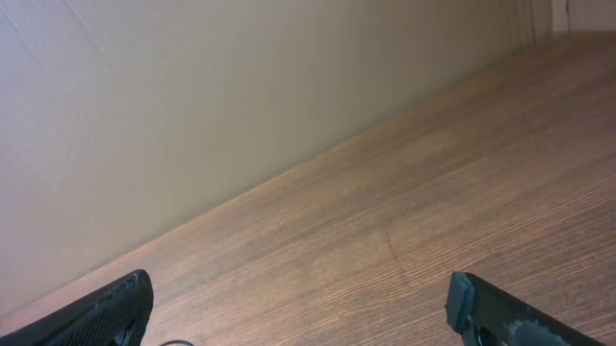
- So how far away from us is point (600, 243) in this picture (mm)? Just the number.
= 244
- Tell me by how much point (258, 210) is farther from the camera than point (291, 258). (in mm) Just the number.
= 149
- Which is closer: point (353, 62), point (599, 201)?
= point (599, 201)
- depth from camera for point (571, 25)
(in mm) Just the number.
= 550
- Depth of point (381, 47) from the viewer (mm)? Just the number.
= 574
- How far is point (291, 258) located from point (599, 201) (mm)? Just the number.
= 319
